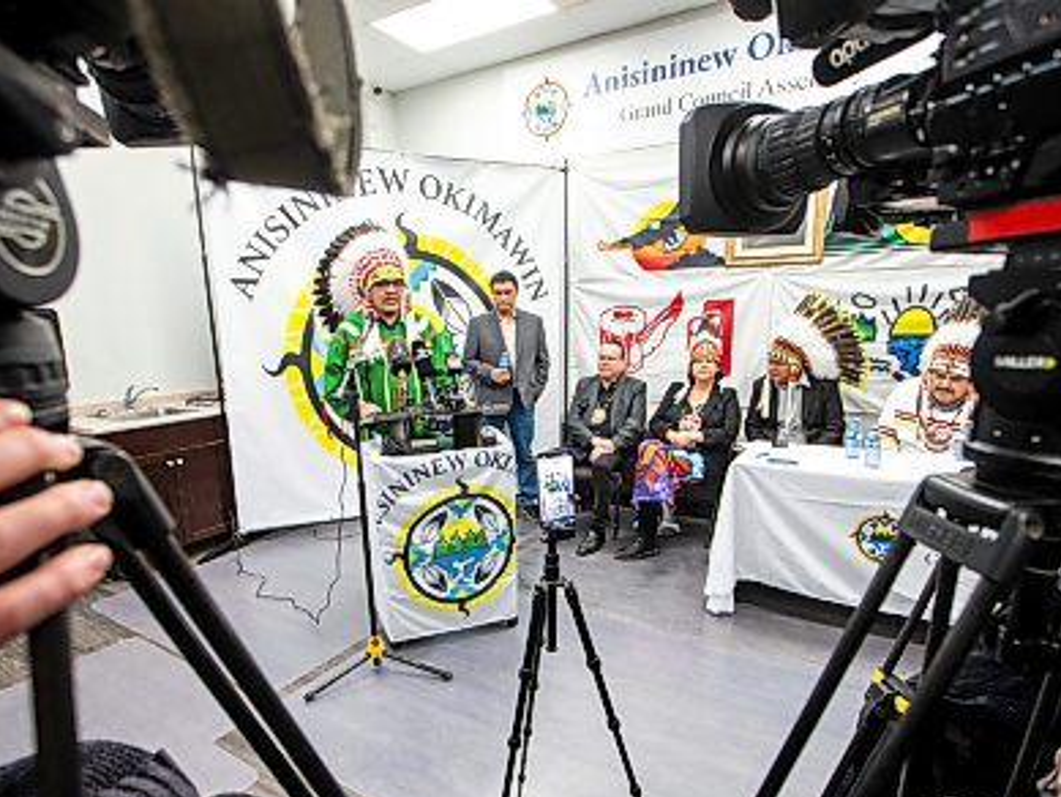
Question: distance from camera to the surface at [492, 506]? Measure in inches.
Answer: Around 136.0 in.

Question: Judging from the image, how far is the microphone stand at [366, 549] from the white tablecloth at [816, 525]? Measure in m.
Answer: Around 2.101 m.

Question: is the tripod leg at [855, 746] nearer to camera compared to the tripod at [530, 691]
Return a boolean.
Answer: True

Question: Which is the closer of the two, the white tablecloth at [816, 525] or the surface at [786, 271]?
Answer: The white tablecloth at [816, 525].

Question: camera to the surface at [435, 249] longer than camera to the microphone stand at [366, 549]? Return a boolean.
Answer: True

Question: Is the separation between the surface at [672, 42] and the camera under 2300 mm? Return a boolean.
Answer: False

